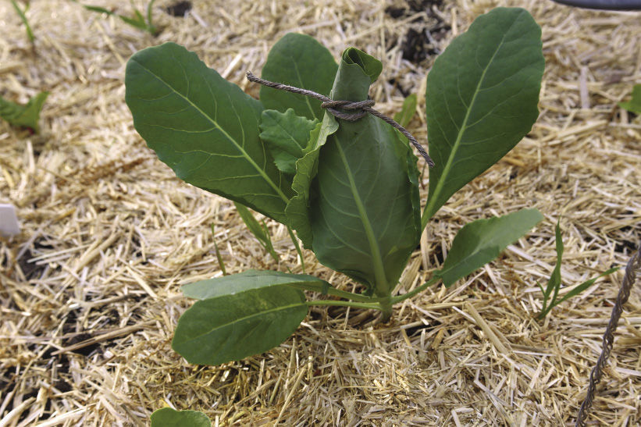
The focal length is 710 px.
Give me the range from the camera to the large green leaf at (365, 189). In metres, please. Just the number.
0.465

From this vantage point, how far off is the twine at (345, 106), in metres? Just the number.
0.435

Estimate how far the twine at (345, 106) lies from the point at (433, 300) in the physical scene. In metres, please. Just the number.
0.200

How distant is the point at (121, 361) from the large green leaf at (365, 189), in metres? Just the number.
0.245

Which is nearest the camera out of the point at (190, 95) and the point at (433, 300)?
point at (190, 95)

How far is the point at (156, 116) from where the picture was taken, in metres? Just the number.
0.480

What distance is there between the point at (190, 95) and the point at (156, 116), in metres? Just the number.
0.027

